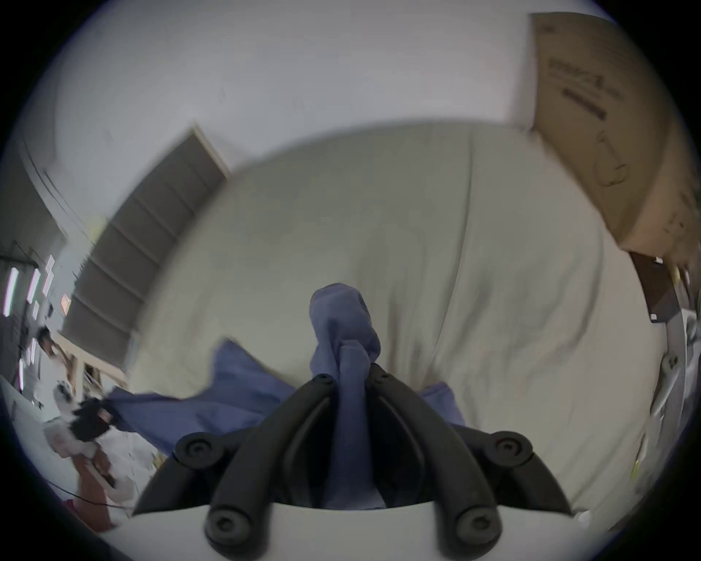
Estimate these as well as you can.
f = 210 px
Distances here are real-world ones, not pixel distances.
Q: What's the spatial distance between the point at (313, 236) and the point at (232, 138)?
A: 93.6 cm
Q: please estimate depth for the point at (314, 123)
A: 69.9 cm
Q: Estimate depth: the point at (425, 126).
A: 48.9 cm
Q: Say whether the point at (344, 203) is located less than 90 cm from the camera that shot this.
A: yes
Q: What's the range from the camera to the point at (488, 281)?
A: 23.5 cm
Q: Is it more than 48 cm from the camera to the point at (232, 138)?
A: yes
